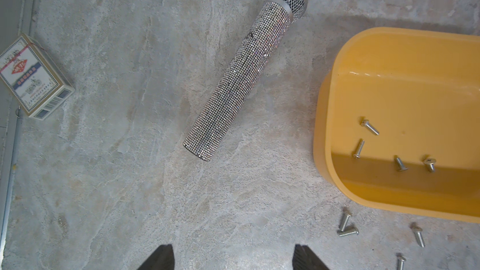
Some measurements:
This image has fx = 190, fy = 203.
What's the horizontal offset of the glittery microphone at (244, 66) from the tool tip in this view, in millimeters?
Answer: right: 10 mm
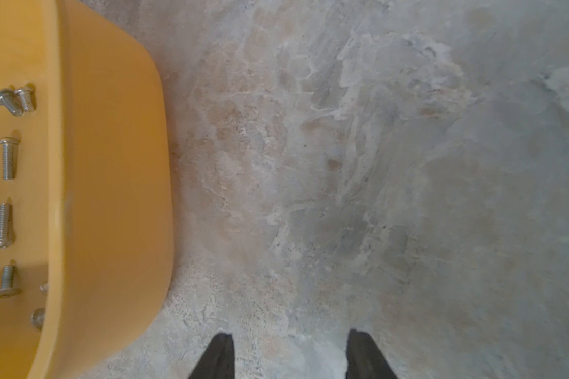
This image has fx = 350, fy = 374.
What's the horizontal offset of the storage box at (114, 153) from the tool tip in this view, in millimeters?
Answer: left: 64 mm
